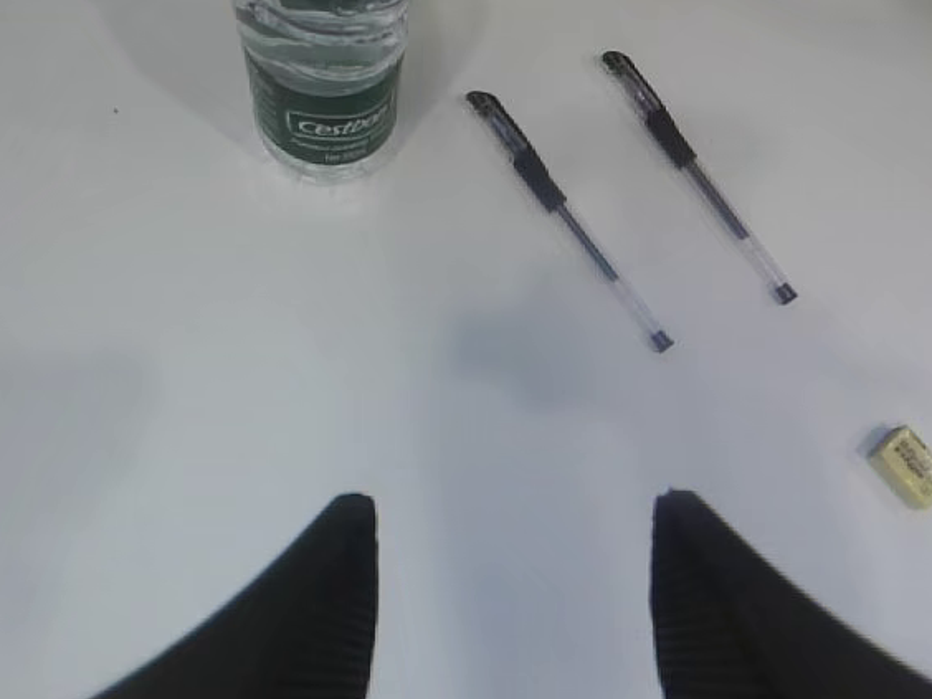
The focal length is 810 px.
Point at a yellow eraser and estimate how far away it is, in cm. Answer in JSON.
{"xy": [903, 458], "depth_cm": 36.9}
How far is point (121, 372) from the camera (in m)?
0.33
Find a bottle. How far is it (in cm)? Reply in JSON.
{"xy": [323, 28], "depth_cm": 26.3}
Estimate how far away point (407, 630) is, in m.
0.32
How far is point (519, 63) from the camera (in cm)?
39.7
